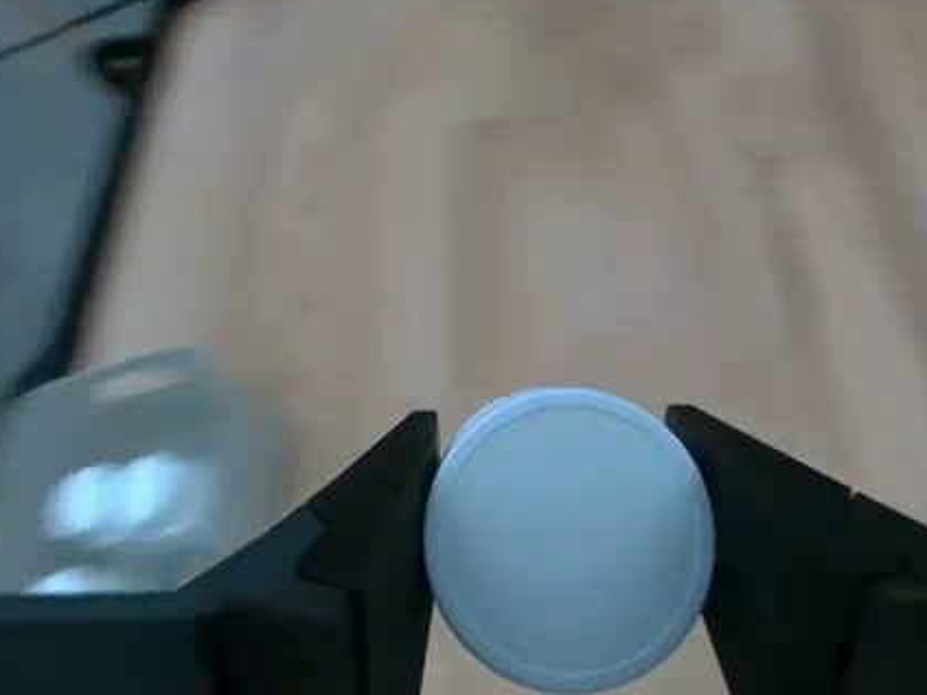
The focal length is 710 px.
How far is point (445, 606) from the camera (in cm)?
8.4
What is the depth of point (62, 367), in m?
0.538
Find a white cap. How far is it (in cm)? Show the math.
Location: (570, 520)
Opposite edges: (426, 539), (713, 539)
Size in the image = 713 - 426 = 287 px
True size ≈ 3.5 cm
Depth = focal length · true size / size in the image = 710 · 3.5 / 287 = 8.7 cm
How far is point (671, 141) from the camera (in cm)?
43.0
